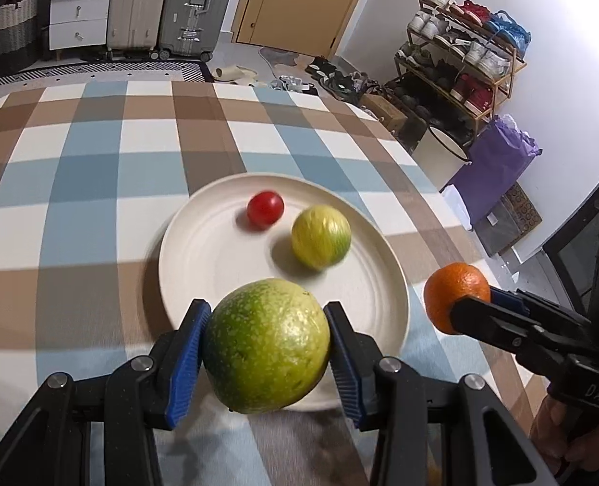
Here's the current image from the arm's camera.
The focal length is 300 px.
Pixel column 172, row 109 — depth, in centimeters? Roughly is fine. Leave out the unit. 32
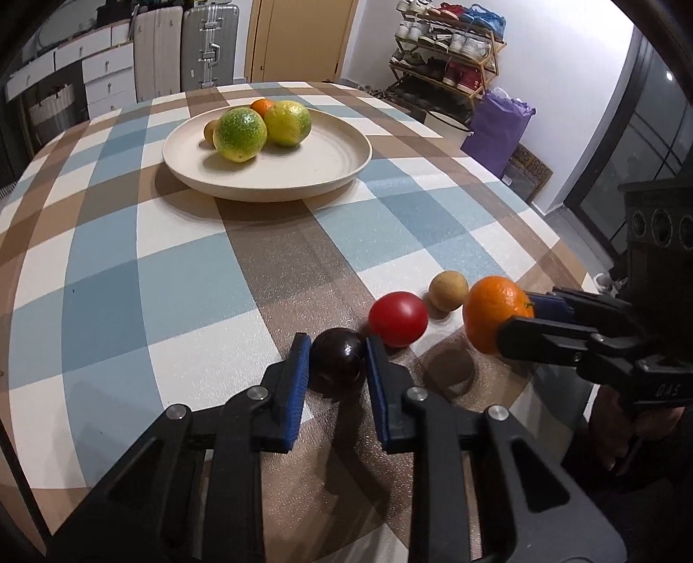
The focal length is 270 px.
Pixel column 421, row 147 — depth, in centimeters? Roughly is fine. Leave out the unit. 34
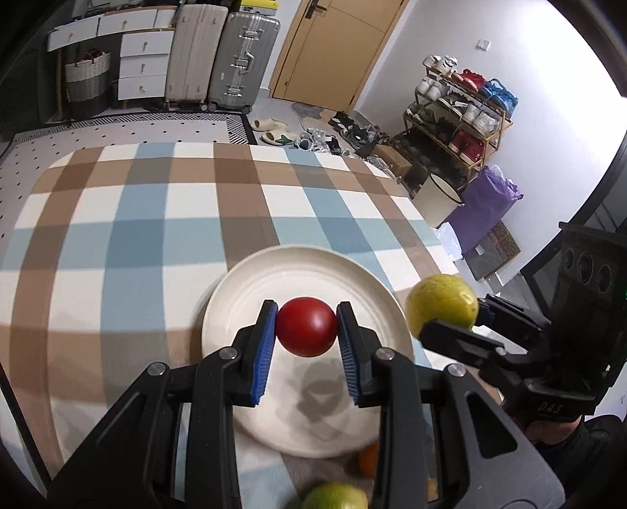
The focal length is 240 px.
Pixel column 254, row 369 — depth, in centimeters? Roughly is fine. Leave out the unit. 8
